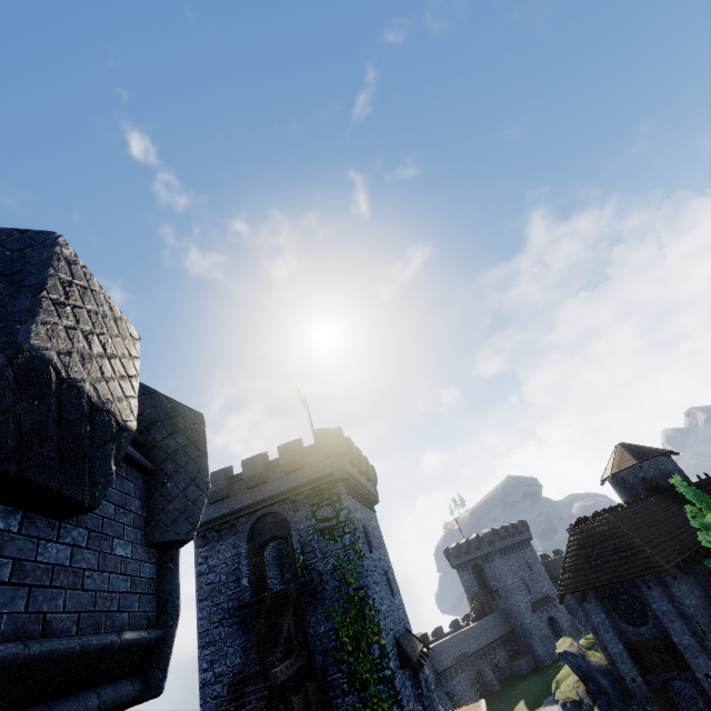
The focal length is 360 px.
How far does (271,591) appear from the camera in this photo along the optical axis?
61.8 feet

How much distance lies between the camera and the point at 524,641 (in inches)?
2008

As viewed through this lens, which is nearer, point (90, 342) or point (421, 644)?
point (90, 342)

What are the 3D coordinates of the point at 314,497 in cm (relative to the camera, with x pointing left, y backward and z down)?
(244, -2136, 851)

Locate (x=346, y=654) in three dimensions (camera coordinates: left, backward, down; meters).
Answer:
(0.45, -17.03, 14.34)

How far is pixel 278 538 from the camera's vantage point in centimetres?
2123

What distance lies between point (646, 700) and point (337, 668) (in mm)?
17431

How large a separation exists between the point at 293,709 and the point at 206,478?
43.2ft

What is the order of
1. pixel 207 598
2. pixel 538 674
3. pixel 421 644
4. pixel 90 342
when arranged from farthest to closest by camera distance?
pixel 538 674 → pixel 421 644 → pixel 207 598 → pixel 90 342

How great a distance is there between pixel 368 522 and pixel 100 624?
2377 centimetres

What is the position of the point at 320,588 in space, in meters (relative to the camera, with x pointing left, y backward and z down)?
(1.86, -18.88, 12.36)

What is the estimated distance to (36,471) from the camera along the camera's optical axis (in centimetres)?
229

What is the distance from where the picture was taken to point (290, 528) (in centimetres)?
2131

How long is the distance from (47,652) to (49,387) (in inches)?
68.2

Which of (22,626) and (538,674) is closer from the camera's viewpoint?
(22,626)

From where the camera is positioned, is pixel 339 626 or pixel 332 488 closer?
pixel 339 626

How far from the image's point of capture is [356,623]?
58.0ft

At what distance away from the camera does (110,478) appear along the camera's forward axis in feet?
9.72

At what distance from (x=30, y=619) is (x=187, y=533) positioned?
1.99 meters

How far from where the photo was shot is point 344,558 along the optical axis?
1931 centimetres

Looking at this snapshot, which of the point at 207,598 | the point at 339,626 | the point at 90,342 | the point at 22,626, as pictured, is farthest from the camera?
the point at 207,598

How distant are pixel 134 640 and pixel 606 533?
91.6 ft

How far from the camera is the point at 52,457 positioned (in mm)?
2400
